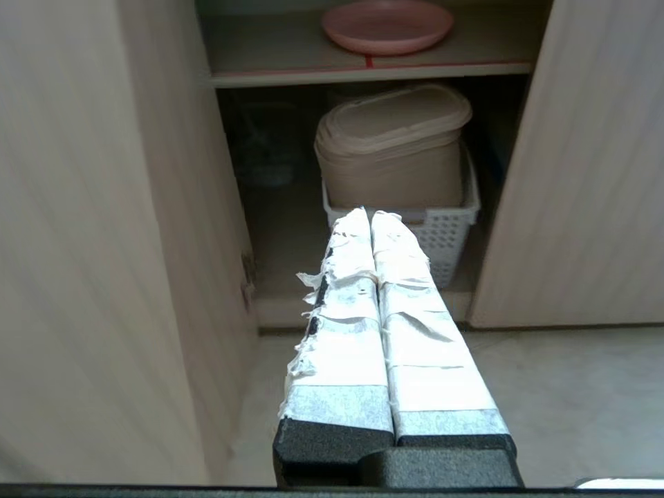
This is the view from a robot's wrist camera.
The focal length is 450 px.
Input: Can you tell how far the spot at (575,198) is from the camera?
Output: 62.7cm
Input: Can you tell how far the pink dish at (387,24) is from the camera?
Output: 72.2cm
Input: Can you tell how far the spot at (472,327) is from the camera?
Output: 88.3cm
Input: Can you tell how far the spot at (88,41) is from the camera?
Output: 33.3cm
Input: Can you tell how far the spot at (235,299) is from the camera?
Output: 71.0cm
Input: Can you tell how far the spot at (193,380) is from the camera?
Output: 53.4cm
